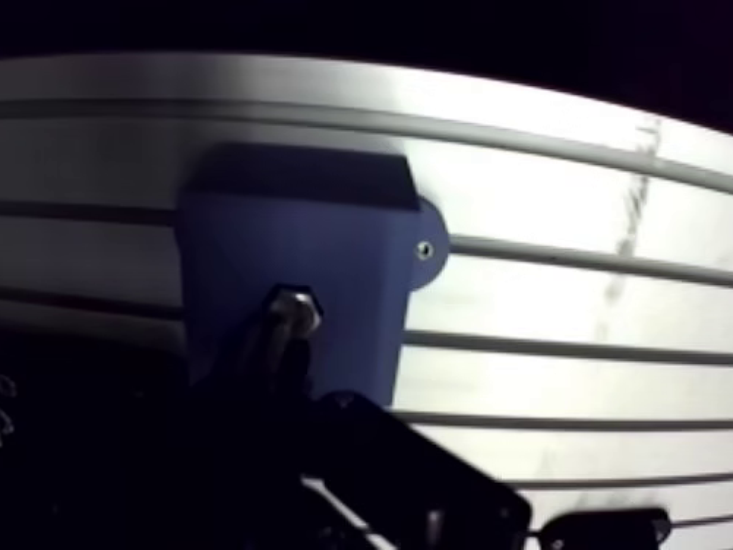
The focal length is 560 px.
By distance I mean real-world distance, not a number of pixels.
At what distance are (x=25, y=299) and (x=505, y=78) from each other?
0.261 meters

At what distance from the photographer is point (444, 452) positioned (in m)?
0.108

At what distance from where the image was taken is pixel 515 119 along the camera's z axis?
0.725 ft

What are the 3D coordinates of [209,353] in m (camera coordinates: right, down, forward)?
(-0.054, 0.027, 0.187)

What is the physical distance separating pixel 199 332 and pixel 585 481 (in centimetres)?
26.1

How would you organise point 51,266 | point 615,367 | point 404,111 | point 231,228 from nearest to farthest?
point 231,228 < point 404,111 < point 51,266 < point 615,367

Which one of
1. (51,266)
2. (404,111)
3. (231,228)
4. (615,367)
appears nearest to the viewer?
(231,228)

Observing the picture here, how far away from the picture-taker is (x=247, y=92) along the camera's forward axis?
0.217 m

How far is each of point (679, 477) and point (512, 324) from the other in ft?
0.632

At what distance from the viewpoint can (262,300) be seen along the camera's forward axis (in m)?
0.179

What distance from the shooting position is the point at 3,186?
0.232 m

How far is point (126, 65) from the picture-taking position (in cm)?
21.0

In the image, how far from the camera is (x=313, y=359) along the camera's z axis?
0.616 feet

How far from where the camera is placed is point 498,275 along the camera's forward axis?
0.252 meters

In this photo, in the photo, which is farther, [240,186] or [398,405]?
[398,405]

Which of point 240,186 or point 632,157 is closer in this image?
point 240,186

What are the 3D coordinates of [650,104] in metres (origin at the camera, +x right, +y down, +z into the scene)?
(0.126, -0.077, 0.219)

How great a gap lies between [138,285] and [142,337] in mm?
30

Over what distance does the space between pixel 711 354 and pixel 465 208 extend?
0.176 metres

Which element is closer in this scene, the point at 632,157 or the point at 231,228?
the point at 231,228

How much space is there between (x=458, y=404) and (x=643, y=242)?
125 mm

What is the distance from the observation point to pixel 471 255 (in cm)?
24.9

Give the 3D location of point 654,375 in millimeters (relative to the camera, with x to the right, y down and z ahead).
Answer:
(160, 55, 279)
